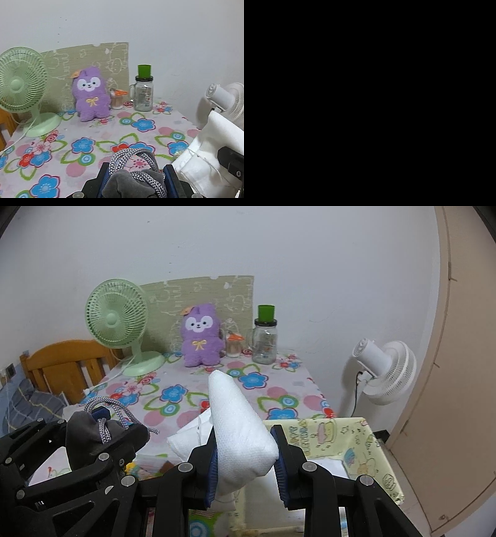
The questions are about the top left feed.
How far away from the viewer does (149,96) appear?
2.001 feet

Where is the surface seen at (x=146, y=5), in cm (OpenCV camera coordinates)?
(9.7, -44.0, 61.2)

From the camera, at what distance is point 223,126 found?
4.59 inches

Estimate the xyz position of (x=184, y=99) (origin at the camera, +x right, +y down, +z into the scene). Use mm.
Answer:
(351, -4, 830)

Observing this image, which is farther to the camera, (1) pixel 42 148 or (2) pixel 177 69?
(2) pixel 177 69

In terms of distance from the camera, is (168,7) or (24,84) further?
(168,7)

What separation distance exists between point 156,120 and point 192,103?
0.42 metres

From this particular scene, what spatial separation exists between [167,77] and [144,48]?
0.633 feet

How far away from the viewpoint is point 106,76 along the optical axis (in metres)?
0.69

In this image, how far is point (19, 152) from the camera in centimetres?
40.9

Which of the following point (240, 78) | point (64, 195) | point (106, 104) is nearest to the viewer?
point (64, 195)

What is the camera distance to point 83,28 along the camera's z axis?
1.955 feet

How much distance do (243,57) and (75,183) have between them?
1.20 meters

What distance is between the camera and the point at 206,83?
82.7 centimetres

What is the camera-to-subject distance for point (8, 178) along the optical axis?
302 mm

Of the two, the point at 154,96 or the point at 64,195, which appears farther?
the point at 154,96

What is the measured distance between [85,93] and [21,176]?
0.37 m

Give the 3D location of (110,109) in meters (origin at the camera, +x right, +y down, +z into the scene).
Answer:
(-0.048, 0.046, 0.665)

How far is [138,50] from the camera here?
0.69 m

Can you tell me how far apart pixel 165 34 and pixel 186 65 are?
0.20 m

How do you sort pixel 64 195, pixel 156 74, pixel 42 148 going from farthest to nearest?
pixel 156 74
pixel 42 148
pixel 64 195

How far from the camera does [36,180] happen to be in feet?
1.01

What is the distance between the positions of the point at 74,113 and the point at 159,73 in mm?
442
